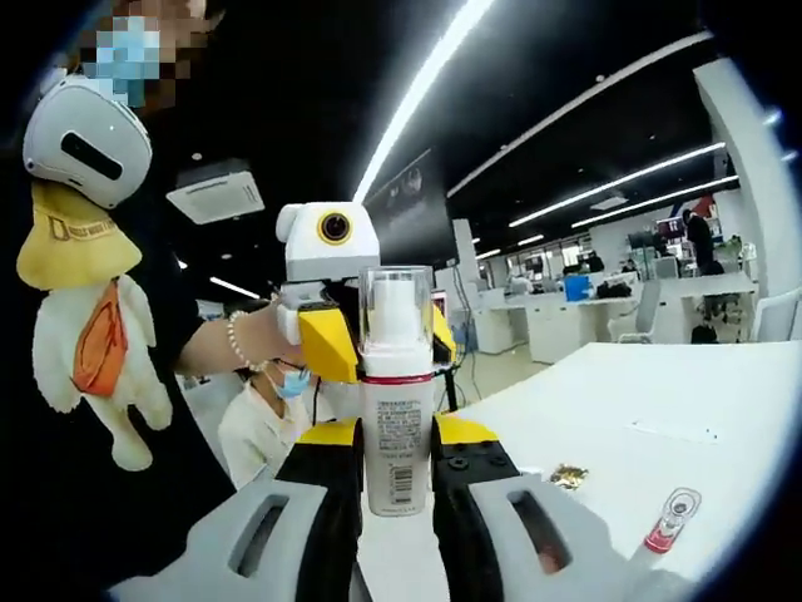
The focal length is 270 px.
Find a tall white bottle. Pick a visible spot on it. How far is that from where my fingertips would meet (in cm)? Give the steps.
Where the fingertips would meet: pixel (419, 409), depth ~ 12.8 cm
Tall white bottle: pixel (396, 319), depth ~ 9.4 cm
Ahead = object depth - fingertip depth = 9.4 - 12.8 = -3.4 cm
Right of the fingertips ~ -1.1 cm
Down from the fingertips ~ -4.9 cm
Distance = sqrt(ahead**2 + right**2 + down**2) = sqrt((-3.4)**2 + (-1.1)**2 + (-4.9)**2) = 6.1 cm
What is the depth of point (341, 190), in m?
3.226
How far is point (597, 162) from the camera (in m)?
2.819
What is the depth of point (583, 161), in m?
2.858
